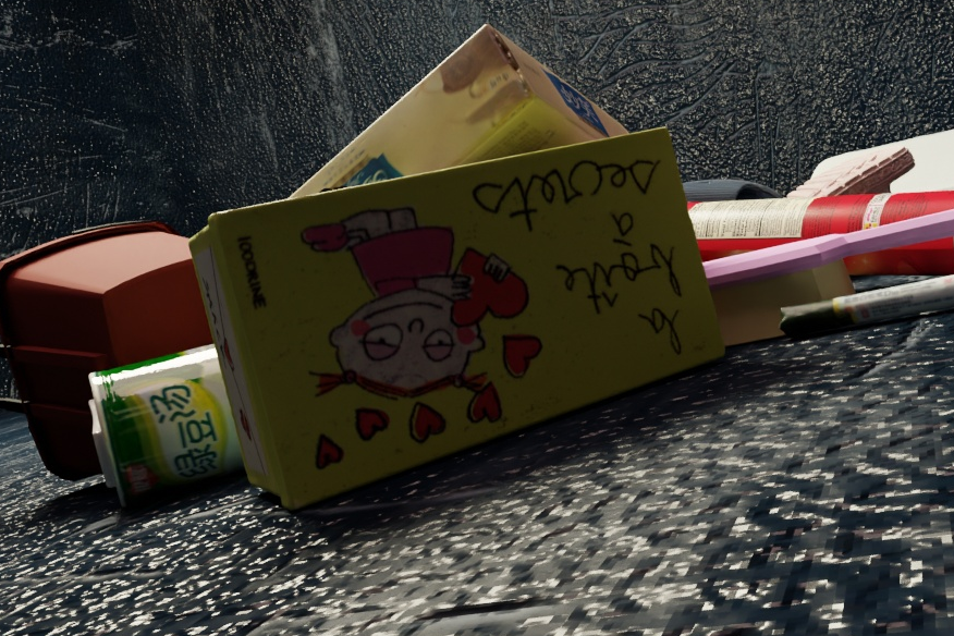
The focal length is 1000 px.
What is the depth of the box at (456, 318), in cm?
45.9
